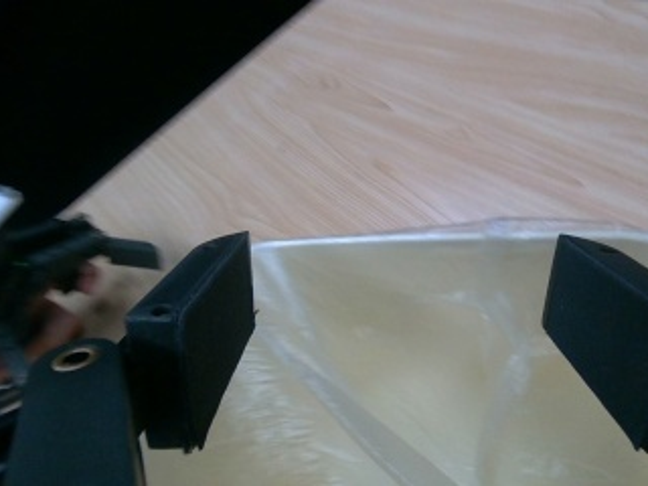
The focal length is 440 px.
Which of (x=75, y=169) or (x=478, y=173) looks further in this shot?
(x=75, y=169)

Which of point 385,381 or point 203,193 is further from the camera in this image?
point 203,193

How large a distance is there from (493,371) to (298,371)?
0.392 feet

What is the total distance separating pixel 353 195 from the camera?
0.351m

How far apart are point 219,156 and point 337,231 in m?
0.180

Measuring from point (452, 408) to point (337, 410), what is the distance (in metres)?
0.069

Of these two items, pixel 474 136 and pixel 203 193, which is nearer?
pixel 474 136

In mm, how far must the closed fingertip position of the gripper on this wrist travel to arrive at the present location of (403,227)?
207

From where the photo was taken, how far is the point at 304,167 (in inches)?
15.41

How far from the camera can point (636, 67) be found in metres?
0.310

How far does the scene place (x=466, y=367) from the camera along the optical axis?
0.814 ft

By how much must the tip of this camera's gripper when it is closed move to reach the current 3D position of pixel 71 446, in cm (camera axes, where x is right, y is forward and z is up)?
(-4.6, -5.9, -1.7)

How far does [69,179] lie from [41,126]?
0.085 meters

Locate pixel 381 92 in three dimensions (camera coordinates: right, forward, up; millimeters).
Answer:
(55, 409, 141)

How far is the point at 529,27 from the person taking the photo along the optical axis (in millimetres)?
379

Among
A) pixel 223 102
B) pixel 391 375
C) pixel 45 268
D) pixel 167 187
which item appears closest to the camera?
pixel 391 375

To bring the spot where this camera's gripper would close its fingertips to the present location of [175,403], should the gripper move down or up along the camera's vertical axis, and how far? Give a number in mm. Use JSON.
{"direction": "down", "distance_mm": 19}

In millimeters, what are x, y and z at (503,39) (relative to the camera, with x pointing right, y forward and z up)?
(162, 384, 184)

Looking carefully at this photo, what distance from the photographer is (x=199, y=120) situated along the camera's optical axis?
50.6 cm

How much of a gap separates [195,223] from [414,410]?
0.842 ft

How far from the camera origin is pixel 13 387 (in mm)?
265

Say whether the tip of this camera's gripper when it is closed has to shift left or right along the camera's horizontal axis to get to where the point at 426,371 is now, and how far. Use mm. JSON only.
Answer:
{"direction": "right", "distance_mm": 44}

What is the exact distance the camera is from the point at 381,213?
32.9cm

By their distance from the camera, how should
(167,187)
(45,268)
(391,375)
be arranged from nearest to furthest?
(391,375) → (45,268) → (167,187)

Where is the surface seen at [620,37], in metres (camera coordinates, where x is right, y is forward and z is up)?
(0.237, 0.332, 0.164)

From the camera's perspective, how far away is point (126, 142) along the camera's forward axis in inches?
29.01

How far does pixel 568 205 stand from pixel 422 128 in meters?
0.136
